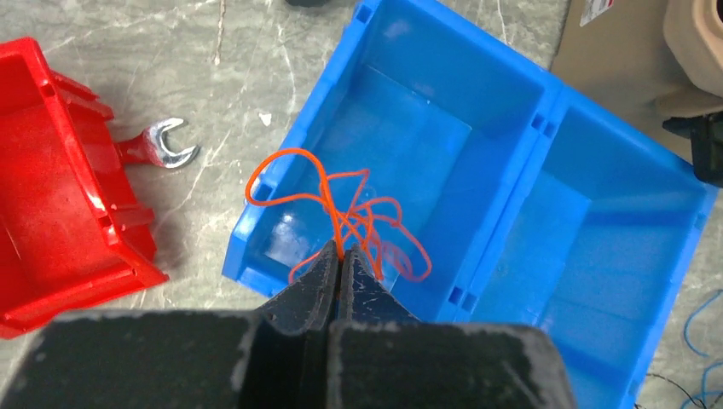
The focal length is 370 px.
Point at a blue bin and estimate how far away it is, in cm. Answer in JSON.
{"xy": [556, 208], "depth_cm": 37.8}
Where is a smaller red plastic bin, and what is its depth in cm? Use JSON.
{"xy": [76, 240], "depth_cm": 30.2}
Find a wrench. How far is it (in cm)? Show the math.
Location: (144, 149)
Opposite edges: (146, 128), (167, 168)
Apparent size = √((167 − 146)² + (168 − 128)²) = 45 px
True size ≈ 3.8 cm
Distance = focal length × true size ÷ apparent size = 370 × 3.8 ÷ 45 = 31.2 cm
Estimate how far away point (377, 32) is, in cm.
29.1
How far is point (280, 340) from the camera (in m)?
0.041
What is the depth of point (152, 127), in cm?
31.5
